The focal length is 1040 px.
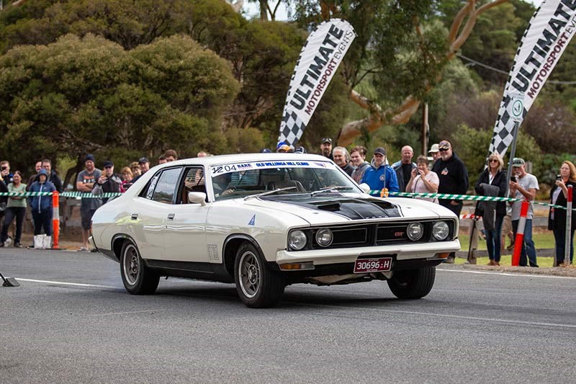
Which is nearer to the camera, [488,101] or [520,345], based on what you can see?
[520,345]

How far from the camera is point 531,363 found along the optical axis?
6980 millimetres

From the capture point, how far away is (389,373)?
6.77m

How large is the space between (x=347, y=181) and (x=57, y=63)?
20074mm

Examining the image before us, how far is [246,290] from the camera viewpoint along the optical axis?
33.9 feet

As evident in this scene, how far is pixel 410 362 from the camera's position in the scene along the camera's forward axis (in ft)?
23.3

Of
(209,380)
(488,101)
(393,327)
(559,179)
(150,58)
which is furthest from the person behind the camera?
(488,101)

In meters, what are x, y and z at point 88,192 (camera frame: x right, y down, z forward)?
(-4.20, 0.00, 21.95)

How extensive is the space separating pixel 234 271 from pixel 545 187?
49857 millimetres

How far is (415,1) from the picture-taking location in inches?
1503

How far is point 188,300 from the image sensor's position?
1154 cm

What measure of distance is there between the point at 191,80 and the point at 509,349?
925 inches

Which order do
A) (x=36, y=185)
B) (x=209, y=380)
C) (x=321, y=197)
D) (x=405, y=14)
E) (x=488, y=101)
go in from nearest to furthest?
(x=209, y=380) < (x=321, y=197) < (x=36, y=185) < (x=405, y=14) < (x=488, y=101)

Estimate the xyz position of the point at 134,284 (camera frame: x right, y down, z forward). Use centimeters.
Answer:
(-181, 109, 1228)

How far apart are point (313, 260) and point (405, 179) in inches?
346

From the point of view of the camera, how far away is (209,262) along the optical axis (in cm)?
1070

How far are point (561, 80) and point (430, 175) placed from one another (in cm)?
6300

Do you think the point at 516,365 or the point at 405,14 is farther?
the point at 405,14

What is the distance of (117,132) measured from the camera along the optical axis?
3022cm

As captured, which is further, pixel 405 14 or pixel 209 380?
pixel 405 14

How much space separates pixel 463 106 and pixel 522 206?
48807 millimetres

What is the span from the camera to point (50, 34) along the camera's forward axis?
34.0 metres

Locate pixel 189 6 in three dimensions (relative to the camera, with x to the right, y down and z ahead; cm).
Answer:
(-328, -621, 3488)
